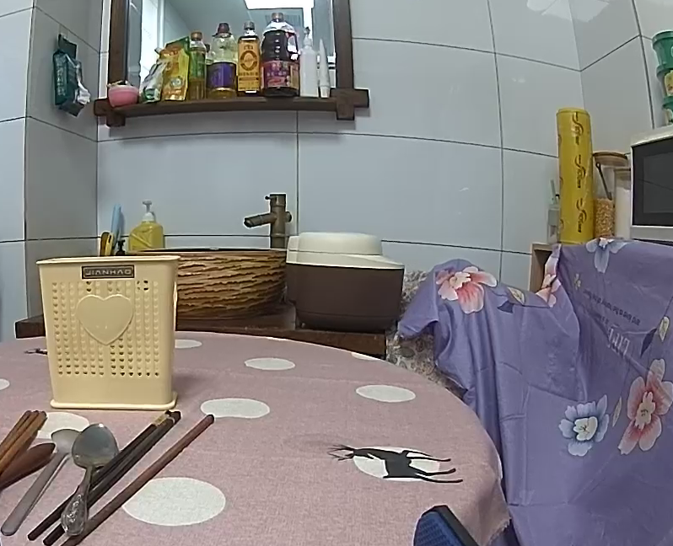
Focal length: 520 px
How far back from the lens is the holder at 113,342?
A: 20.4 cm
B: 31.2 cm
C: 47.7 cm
C
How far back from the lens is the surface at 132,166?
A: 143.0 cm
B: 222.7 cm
A
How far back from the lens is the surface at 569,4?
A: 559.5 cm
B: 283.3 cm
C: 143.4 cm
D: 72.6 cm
C
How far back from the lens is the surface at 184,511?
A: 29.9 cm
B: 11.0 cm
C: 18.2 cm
A
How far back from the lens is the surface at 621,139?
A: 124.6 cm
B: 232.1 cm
A
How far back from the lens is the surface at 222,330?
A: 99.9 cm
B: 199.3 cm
A
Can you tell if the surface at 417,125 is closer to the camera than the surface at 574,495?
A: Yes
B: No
B
